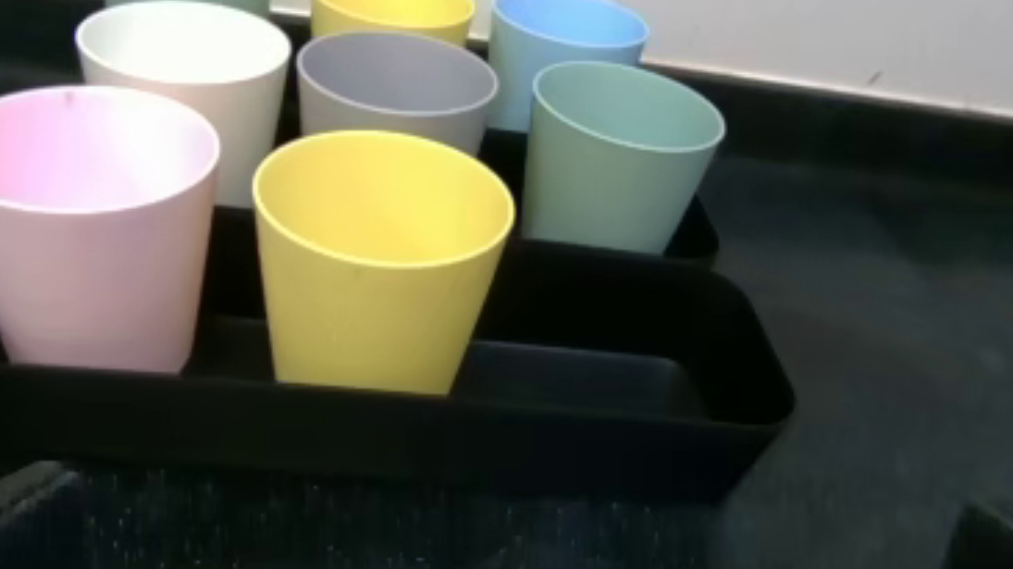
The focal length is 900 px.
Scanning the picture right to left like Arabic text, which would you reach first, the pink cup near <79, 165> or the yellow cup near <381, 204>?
The yellow cup.
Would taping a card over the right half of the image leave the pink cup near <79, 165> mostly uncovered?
Yes.
